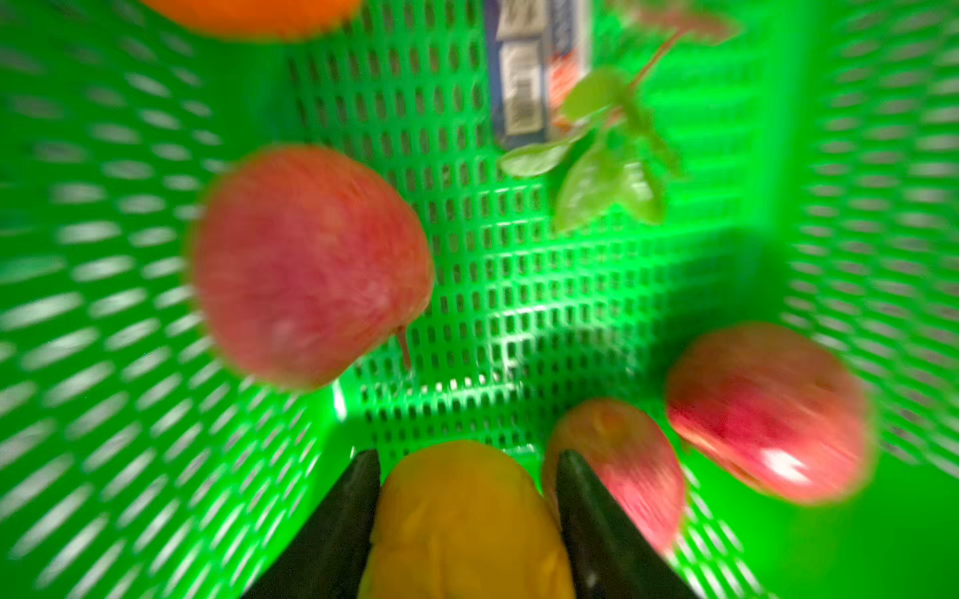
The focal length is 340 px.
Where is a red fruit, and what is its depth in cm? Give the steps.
Location: (767, 400)
Opposite edges: (733, 474), (823, 348)
Apparent span = √((823 - 733)² + (474 - 348)²) = 155 px
Physical span ≈ 5.2 cm
Distance from the camera = focal length · physical span / apparent span = 340 · 5.2 / 155 = 11.4 cm
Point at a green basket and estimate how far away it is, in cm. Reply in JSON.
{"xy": [168, 468], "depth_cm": 8.3}
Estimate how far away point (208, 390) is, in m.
0.094
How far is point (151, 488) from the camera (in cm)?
7.9
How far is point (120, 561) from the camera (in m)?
0.073
